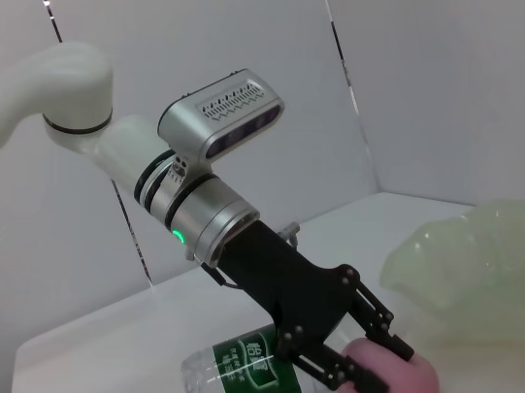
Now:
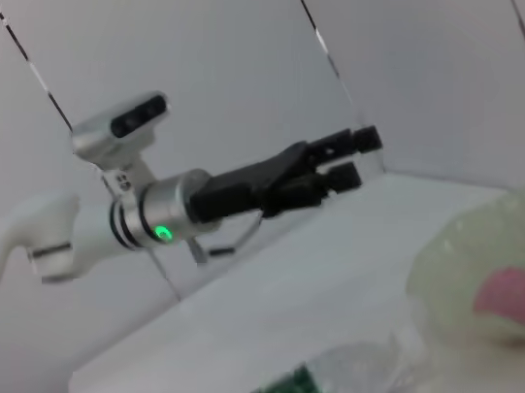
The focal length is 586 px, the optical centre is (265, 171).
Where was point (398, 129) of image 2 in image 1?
[400, 144]
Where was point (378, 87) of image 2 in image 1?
[387, 99]
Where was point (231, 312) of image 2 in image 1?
[204, 298]
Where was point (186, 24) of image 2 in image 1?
[206, 7]
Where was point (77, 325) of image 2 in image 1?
[40, 293]
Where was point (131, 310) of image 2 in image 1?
[99, 287]
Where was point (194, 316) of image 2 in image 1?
[164, 300]
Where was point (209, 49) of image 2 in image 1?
[224, 35]
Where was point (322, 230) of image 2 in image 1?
[309, 235]
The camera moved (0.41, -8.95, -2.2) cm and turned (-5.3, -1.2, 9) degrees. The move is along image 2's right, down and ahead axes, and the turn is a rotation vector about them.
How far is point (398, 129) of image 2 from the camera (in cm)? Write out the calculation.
Same point in image 1: (400, 144)
Lens distortion: small
With the camera's turn undone = (400, 144) rotated by (5.3, 1.2, -9) degrees = (404, 67)
Shift in y = 67 - 129 = -62 px
Pixels from centre = 67 - 171 = -104 px
Depth = (focal length * move down - pixels from centre * move ahead) / shift = (586 * (-8.95) - (-104) * (-2.2)) / (-62) = (-5244.7 - 228.8) / (-62) = -5473.5 / (-62) = 88.3 cm
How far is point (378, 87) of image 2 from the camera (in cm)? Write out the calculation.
Same point in image 1: (387, 99)
Lens distortion: small
With the camera's turn undone = (387, 99) rotated by (5.3, 1.2, -9) degrees = (385, 23)
Shift in y = 23 - 87 = -64 px
Pixels from centre = 23 - 171 = -148 px
Depth = (focal length * move down - pixels from centre * move ahead) / shift = (586 * (-8.95) - (-148) * (-2.2)) / (-64) = (-5244.7 - 325.6) / (-64) = -5570.3 / (-64) = 87.0 cm
